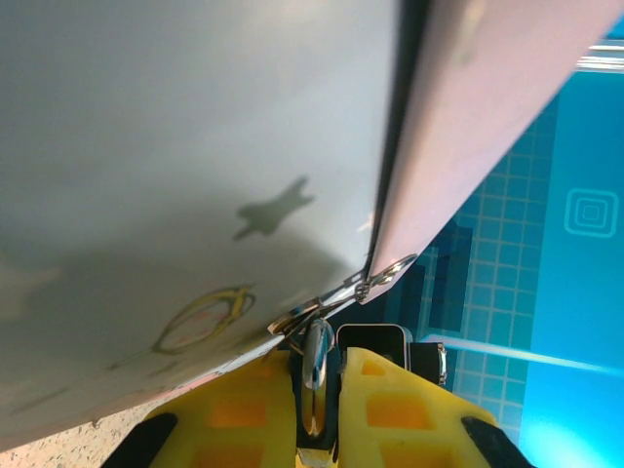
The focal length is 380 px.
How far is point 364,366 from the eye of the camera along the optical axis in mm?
82

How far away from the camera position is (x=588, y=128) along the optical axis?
0.625m

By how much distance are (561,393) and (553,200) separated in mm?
310

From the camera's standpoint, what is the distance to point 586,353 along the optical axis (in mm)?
594

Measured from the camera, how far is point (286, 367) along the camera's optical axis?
82mm

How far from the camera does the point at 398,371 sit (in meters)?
0.079

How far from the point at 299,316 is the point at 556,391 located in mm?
686

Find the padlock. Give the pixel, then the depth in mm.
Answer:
[317,371], 69 mm

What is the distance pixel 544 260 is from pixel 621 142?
0.754 feet

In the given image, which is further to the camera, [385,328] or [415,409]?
[385,328]

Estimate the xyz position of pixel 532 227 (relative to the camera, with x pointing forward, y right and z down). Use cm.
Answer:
(62.7, 36.8, -1.0)

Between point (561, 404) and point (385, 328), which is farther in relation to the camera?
point (561, 404)

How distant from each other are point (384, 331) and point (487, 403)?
507mm

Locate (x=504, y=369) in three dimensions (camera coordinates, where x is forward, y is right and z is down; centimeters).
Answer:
(61.4, 31.4, 22.1)

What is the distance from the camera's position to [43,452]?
0.164 metres

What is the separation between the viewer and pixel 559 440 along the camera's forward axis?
58.9 cm

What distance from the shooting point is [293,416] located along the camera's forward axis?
67 millimetres

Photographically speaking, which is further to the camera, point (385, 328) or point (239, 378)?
point (385, 328)
